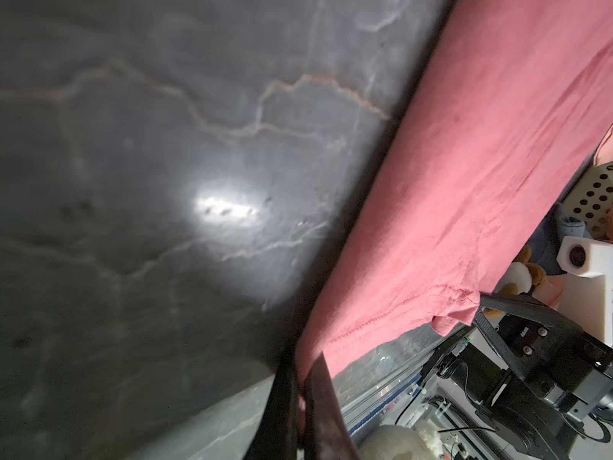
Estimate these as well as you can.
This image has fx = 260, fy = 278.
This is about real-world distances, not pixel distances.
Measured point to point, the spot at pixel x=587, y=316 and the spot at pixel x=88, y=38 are 0.370 meters apart.
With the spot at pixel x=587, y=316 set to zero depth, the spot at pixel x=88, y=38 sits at -0.218 meters.
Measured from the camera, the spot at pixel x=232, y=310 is 0.065 meters away.
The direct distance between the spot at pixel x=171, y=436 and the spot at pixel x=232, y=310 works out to 0.045 meters.
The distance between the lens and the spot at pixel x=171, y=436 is 0.078 meters.
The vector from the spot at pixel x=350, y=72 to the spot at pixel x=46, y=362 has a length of 0.072 meters.
